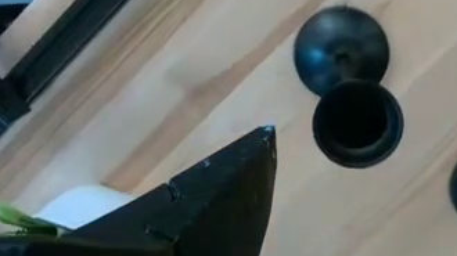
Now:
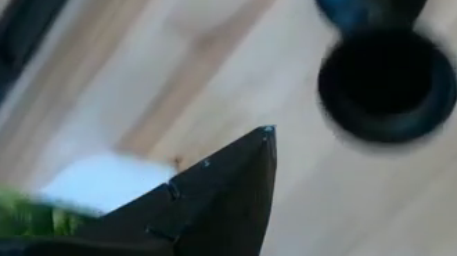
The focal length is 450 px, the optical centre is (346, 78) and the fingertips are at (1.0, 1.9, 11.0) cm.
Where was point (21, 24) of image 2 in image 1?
[40, 64]
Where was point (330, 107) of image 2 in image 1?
[318, 136]
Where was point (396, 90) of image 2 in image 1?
[362, 129]
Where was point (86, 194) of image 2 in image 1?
[72, 220]
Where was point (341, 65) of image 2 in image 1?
[327, 109]
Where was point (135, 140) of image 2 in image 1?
[122, 175]
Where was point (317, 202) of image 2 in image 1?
[281, 242]
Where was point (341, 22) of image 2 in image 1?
[315, 84]
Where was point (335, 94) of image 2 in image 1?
[322, 128]
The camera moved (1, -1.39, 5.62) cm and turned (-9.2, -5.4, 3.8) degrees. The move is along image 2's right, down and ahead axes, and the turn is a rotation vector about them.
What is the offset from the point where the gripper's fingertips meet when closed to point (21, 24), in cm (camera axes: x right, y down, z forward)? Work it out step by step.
In image 1: (40, 64)
Lens distortion: small
Without the rotation = (40, 64) rotated by (9.2, 5.4, -3.8) degrees = (92, 12)
Disparity in x = 92 − 21 = 71 px
Pixels from centre = 92 − 346 = -254 px
Depth = (focal length × move right − pixels from centre × move ahead) / disparity = (450 × 1 − (-254) × 5.62) / 71 = (450 − (-1427.48)) / 71 = 1877.48 / 71 = 26.4 cm
Right of the camera ≈ -19.3 cm
Down from the camera ≈ -3.3 cm
From the fingertips = (right, down, depth) − fingertips = (-19.3, -3.3, 26.4) − (1.0, 1.9, 11.0) = (-20.3, -5.2, 15.4) cm
If I closed now, would that point be between the fingertips? no
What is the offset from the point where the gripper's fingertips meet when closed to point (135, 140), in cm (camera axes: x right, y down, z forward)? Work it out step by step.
In image 1: (122, 175)
Lens distortion: small
Without the rotation = (122, 175) rotated by (9.2, 5.4, -3.8) degrees = (181, 111)
Disparity in x = 181 − 135 = 46 px
Pixels from centre = 181 − 346 = -165 px
Depth = (focal length × move right − pixels from centre × move ahead) / disparity = (450 × 1 − (-165) × 5.62) / 46 = (450 − (-927.3)) / 46 = 1377.3 / 46 = 29.9 cm
Right of the camera = (x − centre x) × depth / focal length = (135 − 346) × 29.9 / 450 = -14.0 cm
Down from the camera = (y − centre y) × depth / focal length = (140 − 78) × 29.9 / 450 = 4.1 cm
From the fingertips = (right, down, depth) − fingertips = (-14.0, 4.1, 29.9) − (1.0, 1.9, 11.0) = (-15.0, 2.2, 18.9) cm
If I closed now, would that point be between the fingertips? no
